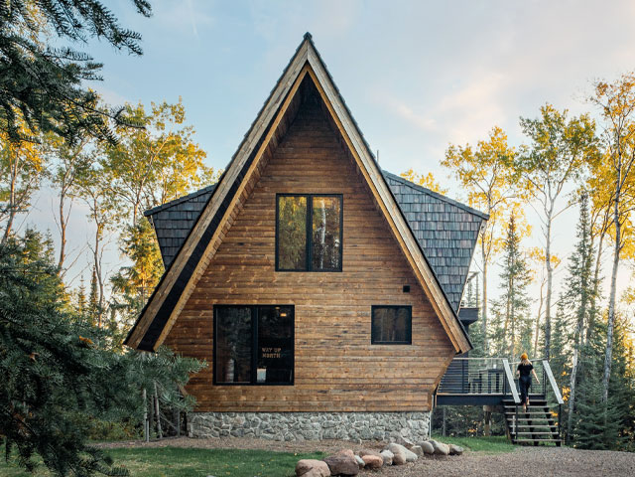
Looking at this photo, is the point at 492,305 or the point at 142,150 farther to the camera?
the point at 492,305

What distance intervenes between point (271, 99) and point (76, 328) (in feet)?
28.7

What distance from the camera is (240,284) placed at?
12.5 m

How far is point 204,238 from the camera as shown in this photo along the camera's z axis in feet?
38.4

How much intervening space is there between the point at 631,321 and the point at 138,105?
98.6ft

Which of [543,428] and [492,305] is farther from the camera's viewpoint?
[492,305]

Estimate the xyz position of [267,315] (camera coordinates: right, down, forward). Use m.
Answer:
(-1.19, 1.83, 12.48)

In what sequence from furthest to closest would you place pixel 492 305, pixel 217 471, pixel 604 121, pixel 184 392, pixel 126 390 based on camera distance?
pixel 492 305
pixel 604 121
pixel 184 392
pixel 217 471
pixel 126 390

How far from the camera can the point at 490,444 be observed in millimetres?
14070

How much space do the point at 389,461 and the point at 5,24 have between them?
9.13 m

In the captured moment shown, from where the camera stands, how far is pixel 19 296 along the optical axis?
3.01 metres

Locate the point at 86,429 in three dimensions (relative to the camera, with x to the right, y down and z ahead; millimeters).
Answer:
(-1336, 1106, 3035)

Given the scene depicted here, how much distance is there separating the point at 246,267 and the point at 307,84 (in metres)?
4.51

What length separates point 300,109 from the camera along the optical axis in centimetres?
1293

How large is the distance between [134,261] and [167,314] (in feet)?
37.5

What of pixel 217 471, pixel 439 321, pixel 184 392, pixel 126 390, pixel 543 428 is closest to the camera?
pixel 126 390

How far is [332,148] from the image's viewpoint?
12812mm

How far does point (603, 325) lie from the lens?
2416 centimetres

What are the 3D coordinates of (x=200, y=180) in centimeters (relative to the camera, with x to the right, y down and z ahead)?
(-645, -321, 2900)

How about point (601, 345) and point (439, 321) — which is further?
point (601, 345)

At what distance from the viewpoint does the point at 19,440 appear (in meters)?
2.85

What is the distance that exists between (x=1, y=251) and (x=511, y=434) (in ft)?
49.4

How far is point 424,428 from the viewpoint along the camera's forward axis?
12.4 meters
